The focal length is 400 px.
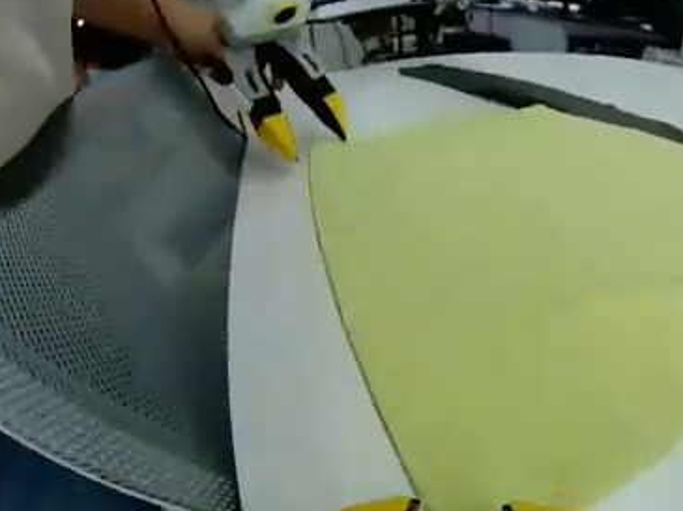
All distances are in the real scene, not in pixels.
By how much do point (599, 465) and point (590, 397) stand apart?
0.102 feet

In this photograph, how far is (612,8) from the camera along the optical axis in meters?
2.088

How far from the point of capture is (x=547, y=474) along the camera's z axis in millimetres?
112

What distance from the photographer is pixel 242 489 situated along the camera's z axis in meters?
0.139

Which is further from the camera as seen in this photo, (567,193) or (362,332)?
(567,193)

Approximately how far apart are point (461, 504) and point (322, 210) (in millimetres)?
217

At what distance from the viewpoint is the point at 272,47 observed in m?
0.354

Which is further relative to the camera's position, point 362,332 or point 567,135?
point 567,135

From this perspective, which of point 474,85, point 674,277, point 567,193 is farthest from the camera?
point 474,85

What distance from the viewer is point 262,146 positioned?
435 mm

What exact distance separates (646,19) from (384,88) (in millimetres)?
2670

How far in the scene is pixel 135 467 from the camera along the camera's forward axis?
11.7 cm

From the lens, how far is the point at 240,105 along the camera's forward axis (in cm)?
33.3

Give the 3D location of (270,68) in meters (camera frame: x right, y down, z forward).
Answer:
(-0.083, -0.190, 0.373)

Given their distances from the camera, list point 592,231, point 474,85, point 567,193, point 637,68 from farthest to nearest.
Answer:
1. point 637,68
2. point 474,85
3. point 567,193
4. point 592,231

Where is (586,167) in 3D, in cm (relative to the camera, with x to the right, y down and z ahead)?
(19.4, -8.1, 27.7)

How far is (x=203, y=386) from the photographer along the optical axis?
0.635ft

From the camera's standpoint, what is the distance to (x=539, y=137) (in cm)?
33.0

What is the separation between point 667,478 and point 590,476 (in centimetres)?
3.4

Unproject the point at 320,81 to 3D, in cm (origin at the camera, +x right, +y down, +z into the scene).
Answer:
(-2.9, -17.2, 37.1)

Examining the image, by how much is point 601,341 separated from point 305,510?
149mm

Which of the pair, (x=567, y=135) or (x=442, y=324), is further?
(x=567, y=135)

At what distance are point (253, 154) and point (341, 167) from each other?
5.24 inches
